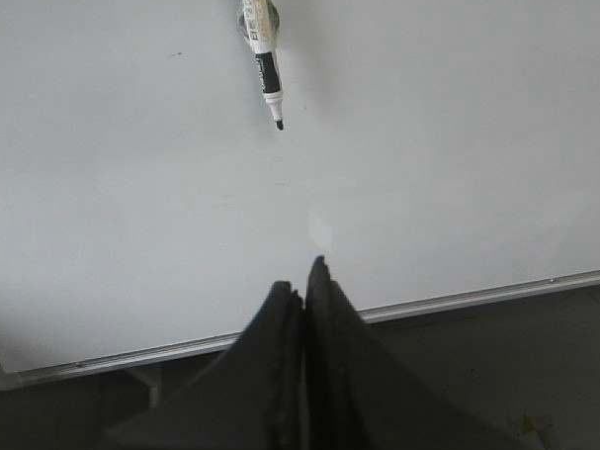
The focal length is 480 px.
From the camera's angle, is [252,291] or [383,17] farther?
[252,291]

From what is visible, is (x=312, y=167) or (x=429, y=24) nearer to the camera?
(x=429, y=24)

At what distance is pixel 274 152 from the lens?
0.40m

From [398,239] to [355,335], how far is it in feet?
1.24

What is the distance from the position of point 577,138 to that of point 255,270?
1.031 ft

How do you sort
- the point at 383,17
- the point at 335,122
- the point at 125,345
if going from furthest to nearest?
the point at 125,345 > the point at 335,122 > the point at 383,17

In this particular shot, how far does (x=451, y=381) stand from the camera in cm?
115.0

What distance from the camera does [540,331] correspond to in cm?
118.2

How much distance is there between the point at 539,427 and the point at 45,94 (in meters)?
1.16

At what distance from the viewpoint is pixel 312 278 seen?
0.12 metres

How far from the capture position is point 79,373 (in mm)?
500

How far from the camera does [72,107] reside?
0.36 m

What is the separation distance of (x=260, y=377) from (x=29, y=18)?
35.0cm

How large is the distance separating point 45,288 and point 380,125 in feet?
1.07

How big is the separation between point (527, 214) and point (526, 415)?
82.6 cm

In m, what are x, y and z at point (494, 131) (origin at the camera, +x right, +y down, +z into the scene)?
(0.168, -0.081, 0.414)

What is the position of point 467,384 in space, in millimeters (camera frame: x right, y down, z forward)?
(388, 368, 1143)

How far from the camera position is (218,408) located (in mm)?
66

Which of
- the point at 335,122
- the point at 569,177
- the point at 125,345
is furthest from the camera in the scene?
the point at 125,345

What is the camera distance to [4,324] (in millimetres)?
455

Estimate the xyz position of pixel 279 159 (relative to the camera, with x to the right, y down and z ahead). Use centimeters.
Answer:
(-1.7, -5.5, 40.6)

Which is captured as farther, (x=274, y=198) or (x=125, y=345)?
(x=125, y=345)

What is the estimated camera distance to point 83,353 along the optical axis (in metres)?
0.49
